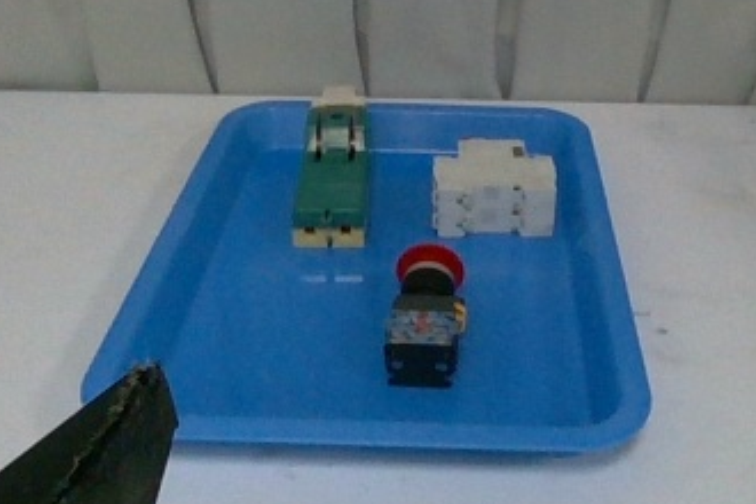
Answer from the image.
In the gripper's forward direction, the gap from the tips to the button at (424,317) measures 0.298 metres.
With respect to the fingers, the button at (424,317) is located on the left.
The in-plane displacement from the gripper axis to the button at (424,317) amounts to 0.018 metres left and 0.226 metres down.
